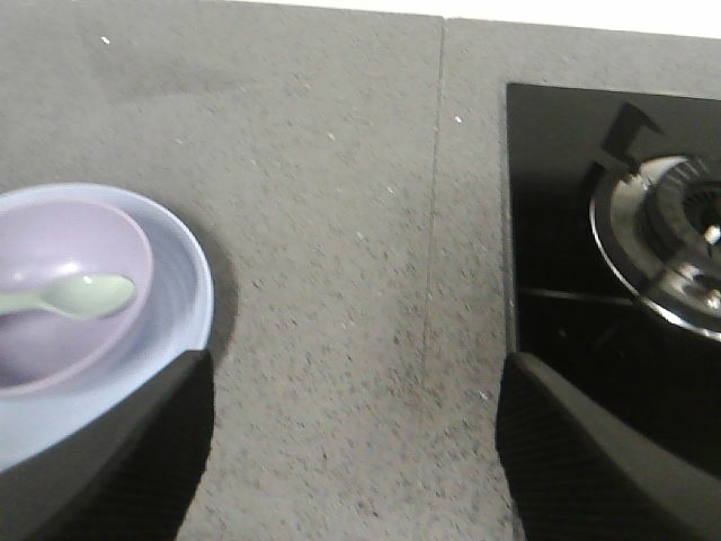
Estimate the straight-line distance from the gripper tips to the spoon near (79, 295). Answer in cm. The spoon near (79, 295) is 30.3 centimeters away.
Tell me how far into the scene the bowl near (53, 237) sits, measured from the camera. Answer in cm. It's about 38.1 centimeters away.
Which way is the gas burner near (655, 216), left or right of the gripper jaws? Looks like right.
Would you say the bowl near (53, 237) is left or right of the gripper? Left, as far as I can tell.
How far must the end effector move forward until its tips are level with the gas burner near (655, 216), in cm? That'd be 27.6 centimeters.
